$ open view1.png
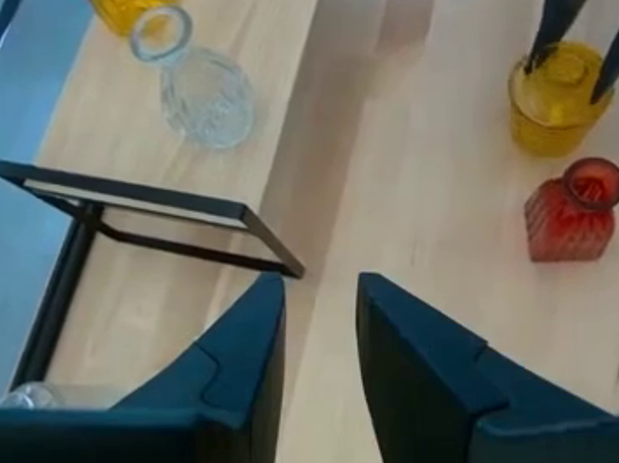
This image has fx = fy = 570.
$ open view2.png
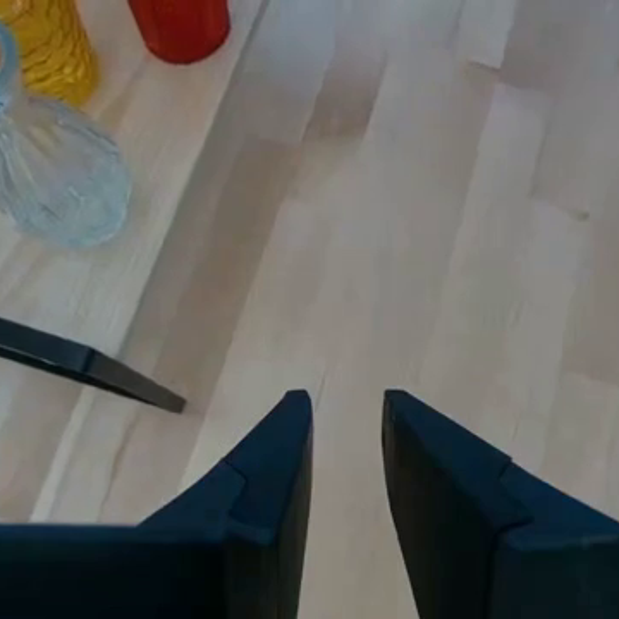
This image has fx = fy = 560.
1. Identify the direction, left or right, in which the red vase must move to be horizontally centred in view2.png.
right
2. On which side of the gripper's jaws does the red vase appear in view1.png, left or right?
right
